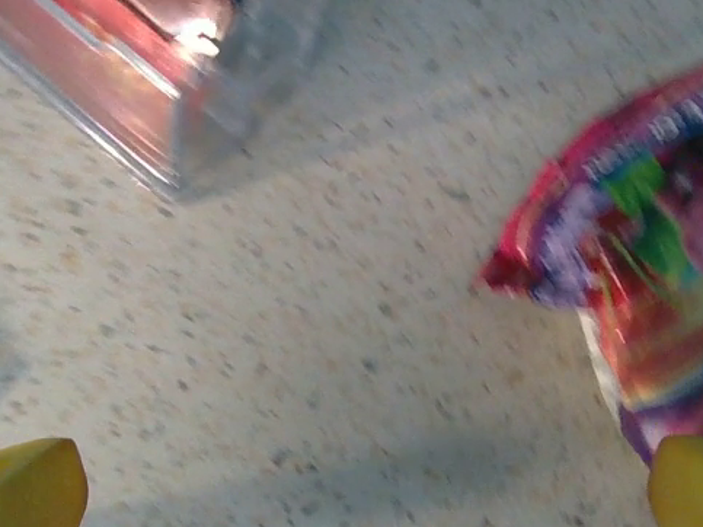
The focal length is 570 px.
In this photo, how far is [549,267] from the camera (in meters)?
0.149

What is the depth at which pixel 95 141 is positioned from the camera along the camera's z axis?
0.587 ft

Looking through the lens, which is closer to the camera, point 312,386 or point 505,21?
point 312,386

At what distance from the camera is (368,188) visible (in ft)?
0.596

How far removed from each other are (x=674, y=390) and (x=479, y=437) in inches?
2.27

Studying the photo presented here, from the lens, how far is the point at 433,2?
19.9 centimetres

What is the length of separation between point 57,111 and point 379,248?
0.367 feet

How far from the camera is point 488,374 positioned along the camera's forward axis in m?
0.171

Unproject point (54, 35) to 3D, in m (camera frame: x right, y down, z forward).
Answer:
(-0.084, -0.065, 0.160)

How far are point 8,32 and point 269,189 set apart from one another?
0.095 m

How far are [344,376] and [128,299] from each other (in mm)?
68

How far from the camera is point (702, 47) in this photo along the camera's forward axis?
0.201 metres

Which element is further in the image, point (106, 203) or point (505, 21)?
point (505, 21)

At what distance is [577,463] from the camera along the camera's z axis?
0.546 ft

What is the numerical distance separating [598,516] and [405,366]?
70 mm

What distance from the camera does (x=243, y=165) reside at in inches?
7.12

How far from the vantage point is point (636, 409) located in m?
0.132

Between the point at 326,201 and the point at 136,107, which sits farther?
the point at 326,201

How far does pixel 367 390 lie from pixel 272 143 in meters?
0.083

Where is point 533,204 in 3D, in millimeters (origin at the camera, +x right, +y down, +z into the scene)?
(52, -17, 163)

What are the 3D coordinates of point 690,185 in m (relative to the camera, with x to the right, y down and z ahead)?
(0.085, -0.019, 0.140)
